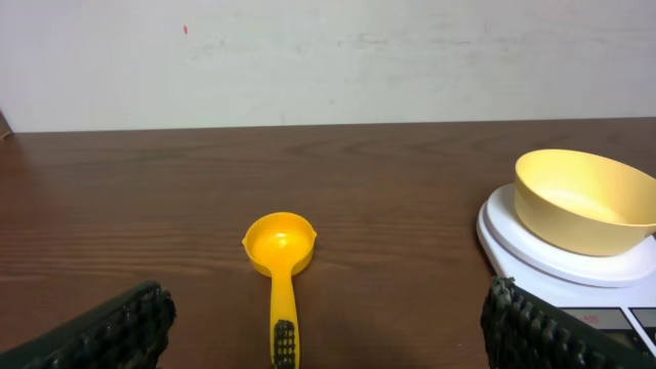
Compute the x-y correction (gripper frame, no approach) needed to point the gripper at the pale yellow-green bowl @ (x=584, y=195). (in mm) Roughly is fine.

right: 250, down: 81

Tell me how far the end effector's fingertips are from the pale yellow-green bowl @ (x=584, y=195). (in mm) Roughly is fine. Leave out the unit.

342

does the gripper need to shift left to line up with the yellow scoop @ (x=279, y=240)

Yes

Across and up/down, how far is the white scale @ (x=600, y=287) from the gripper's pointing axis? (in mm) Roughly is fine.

right: 218, down: 120

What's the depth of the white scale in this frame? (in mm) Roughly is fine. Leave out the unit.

266

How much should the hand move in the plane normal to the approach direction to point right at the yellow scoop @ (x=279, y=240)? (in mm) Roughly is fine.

left: 51, down: 122

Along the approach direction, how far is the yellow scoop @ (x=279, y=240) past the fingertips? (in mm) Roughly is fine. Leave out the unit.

201

